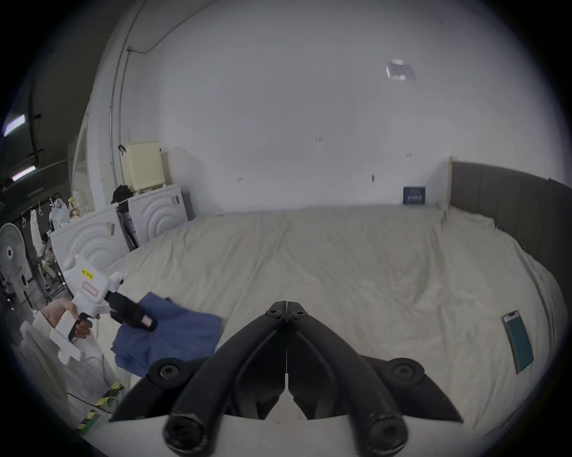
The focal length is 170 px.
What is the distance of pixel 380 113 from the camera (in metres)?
0.81

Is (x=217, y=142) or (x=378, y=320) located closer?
(x=378, y=320)

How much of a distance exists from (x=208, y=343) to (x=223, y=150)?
4.402 ft

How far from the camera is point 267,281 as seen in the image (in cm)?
43.3

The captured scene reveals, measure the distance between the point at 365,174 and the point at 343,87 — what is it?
62.2 cm

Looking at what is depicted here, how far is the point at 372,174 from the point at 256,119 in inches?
35.68

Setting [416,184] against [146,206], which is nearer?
[416,184]

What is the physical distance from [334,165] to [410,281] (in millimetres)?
898

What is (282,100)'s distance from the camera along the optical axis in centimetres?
95.8

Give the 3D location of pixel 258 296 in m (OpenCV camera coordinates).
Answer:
(-0.066, 0.164, 0.385)

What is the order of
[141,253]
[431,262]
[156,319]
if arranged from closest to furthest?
[156,319] → [431,262] → [141,253]

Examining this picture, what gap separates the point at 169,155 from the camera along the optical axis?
1407 millimetres

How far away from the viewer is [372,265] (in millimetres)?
426

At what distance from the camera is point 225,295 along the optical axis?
395 mm

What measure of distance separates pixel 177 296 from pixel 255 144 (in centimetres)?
110.8

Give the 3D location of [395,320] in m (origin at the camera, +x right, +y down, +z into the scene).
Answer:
(0.212, 0.179, 0.252)

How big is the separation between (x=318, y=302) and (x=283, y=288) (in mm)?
99

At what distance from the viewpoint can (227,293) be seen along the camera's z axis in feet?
1.32

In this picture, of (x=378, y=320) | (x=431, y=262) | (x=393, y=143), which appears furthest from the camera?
(x=393, y=143)

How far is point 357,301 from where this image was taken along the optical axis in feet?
1.06

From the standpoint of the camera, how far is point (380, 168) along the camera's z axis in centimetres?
95.2

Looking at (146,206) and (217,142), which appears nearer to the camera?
(146,206)

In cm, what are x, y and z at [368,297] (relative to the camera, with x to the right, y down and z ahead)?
(18.1, 15.2, 32.5)
